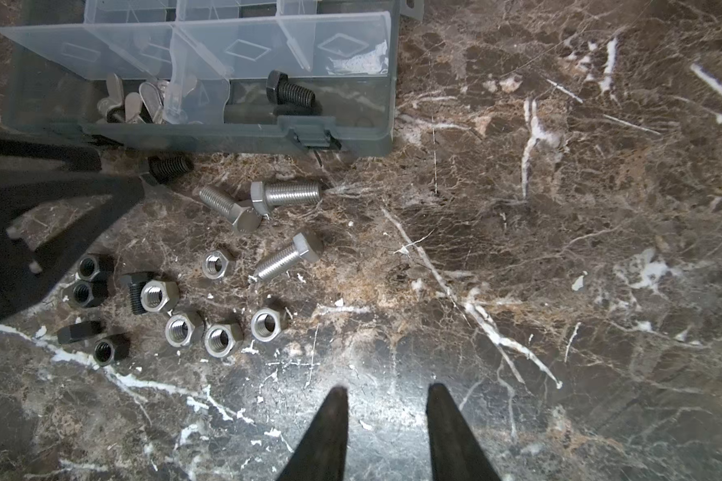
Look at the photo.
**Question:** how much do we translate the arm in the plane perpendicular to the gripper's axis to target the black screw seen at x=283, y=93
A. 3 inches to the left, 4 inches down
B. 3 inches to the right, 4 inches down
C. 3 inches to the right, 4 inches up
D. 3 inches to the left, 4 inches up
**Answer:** D.

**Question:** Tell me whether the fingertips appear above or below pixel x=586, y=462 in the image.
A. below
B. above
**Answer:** B.

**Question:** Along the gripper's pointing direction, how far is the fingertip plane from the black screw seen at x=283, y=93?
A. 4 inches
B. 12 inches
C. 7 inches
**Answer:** C.

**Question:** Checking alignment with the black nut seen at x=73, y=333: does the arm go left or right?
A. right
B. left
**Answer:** B.

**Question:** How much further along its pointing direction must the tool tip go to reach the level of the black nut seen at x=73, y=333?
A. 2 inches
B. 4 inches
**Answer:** B.

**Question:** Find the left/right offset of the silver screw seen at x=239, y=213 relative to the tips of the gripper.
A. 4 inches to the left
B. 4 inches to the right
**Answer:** A.

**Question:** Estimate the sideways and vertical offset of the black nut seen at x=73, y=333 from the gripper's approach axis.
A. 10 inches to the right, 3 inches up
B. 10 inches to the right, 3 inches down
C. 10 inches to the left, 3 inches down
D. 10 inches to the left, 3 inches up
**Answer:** C.

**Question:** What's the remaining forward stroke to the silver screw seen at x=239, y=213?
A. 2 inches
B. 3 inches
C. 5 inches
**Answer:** C.

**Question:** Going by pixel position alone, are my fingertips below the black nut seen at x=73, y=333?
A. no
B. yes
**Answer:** B.

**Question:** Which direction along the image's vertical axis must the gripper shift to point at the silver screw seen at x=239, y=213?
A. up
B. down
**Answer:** A.

